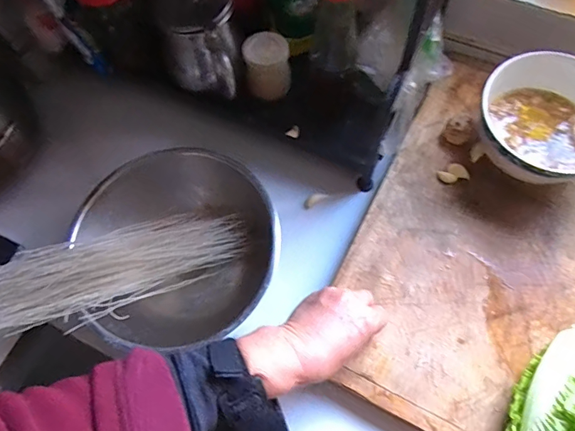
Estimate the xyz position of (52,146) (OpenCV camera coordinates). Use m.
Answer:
(-0.321, -0.095, 0.583)

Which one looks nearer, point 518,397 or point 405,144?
point 518,397

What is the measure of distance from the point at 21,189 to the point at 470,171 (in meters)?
0.57

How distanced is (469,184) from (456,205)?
3.2 centimetres

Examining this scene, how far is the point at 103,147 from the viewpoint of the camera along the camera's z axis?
0.60 m

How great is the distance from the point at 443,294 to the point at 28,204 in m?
0.53

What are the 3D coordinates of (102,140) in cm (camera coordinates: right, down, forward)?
(-26.0, -10.5, 59.8)

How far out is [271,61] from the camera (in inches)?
20.19

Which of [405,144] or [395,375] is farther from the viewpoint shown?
[405,144]

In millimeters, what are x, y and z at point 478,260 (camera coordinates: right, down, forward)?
(214, 51, 476)

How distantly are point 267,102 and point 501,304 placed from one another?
0.36m

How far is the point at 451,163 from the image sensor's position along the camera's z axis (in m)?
0.52

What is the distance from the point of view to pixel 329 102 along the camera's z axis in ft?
1.77

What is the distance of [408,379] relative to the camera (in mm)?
430

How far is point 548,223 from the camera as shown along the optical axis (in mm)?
489

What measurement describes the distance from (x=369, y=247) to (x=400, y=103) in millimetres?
172

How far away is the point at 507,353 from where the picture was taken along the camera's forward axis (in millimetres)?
437

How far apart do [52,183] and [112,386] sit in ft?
1.28

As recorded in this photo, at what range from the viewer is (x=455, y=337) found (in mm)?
445

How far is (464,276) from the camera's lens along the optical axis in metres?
0.47

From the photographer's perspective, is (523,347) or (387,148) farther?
(387,148)

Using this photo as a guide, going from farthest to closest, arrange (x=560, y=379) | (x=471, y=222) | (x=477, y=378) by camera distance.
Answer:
(x=471, y=222)
(x=477, y=378)
(x=560, y=379)

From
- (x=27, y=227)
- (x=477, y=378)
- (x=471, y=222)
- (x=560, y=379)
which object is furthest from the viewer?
(x=27, y=227)
